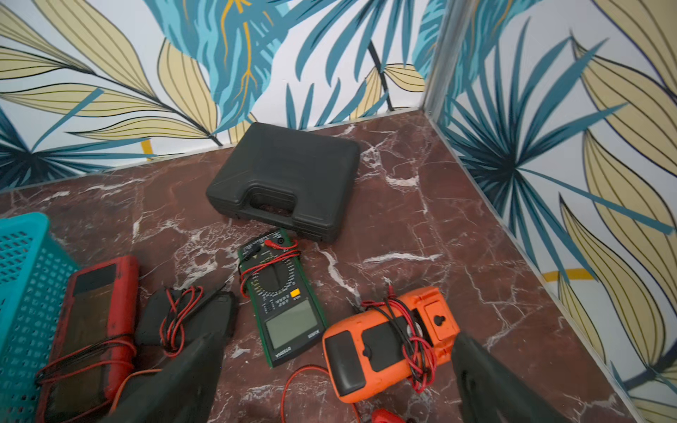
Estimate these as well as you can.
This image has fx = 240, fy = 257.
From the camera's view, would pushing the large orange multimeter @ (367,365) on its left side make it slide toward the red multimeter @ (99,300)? No.
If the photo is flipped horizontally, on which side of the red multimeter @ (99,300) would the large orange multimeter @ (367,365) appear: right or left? Left.
